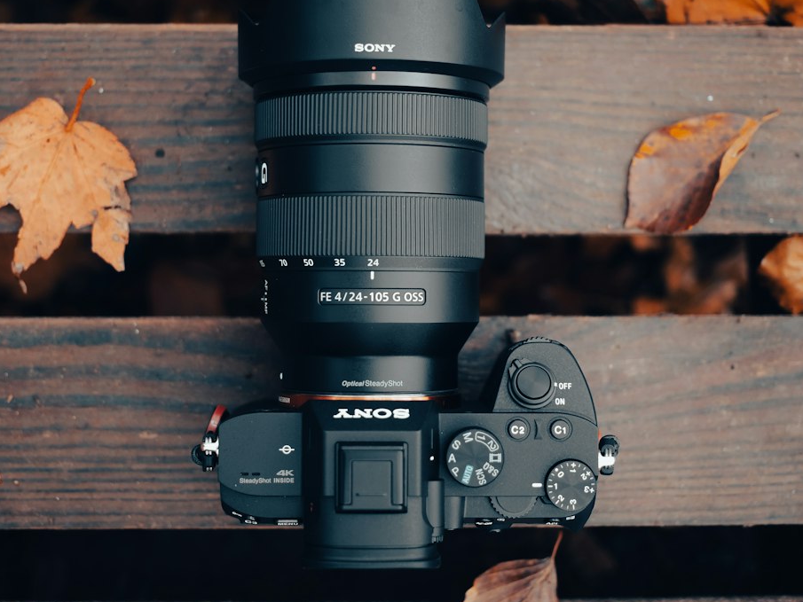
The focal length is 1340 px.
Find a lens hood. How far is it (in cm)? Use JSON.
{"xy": [372, 20], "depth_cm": 44.7}
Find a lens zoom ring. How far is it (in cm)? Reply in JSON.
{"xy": [371, 225], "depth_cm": 45.8}
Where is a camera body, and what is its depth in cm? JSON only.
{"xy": [415, 465], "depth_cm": 45.3}
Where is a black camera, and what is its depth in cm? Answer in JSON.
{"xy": [389, 278], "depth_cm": 46.1}
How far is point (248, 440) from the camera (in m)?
0.46
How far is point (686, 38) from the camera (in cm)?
53.9
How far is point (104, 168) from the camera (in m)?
0.53
